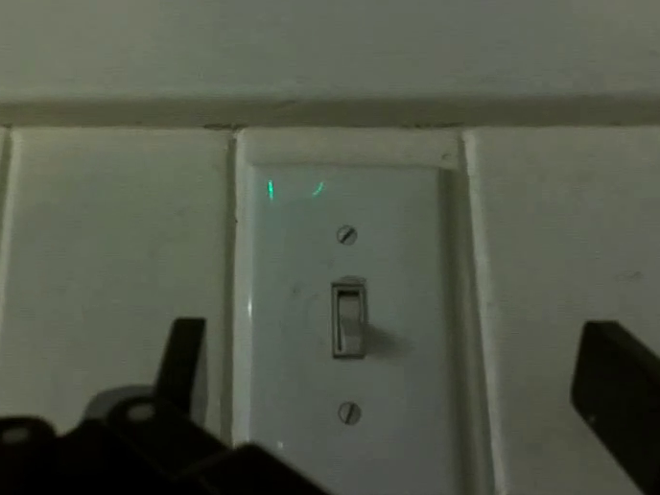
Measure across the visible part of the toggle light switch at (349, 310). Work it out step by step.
Physical size ~ 2.6 cm
Edges: (349, 279), (350, 358)
Apparent size = sqrt((350 - 349)**2 + (358 - 279)**2) = 79 px
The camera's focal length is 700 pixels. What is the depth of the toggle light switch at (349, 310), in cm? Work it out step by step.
Distance from the camera = focal length * physical size / apparent size = 700 * 2.6 / 79 = 23.0 cm
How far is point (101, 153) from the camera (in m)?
0.26
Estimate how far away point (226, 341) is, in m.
0.24
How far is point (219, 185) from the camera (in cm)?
25.2
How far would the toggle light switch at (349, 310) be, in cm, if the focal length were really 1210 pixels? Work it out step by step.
Distance from the camera = focal length * physical size / apparent size = 1210 * 2.6 / 79 = 39.8 cm
